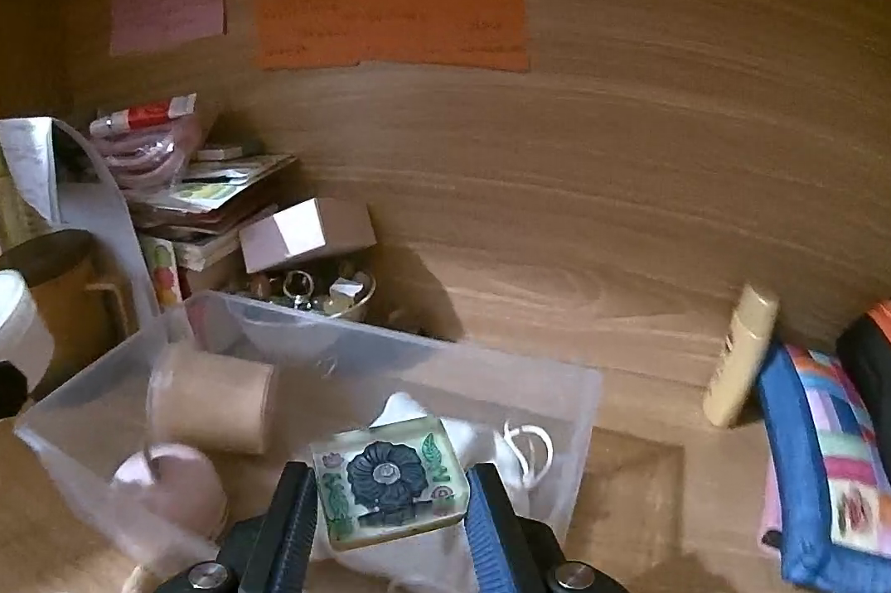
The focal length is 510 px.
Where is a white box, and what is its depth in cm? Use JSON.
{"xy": [317, 227], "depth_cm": 32.4}
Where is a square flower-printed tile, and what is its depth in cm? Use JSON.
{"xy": [391, 481], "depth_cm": 12.1}
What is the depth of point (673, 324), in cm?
33.0
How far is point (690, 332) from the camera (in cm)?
32.6
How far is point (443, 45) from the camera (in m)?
0.294
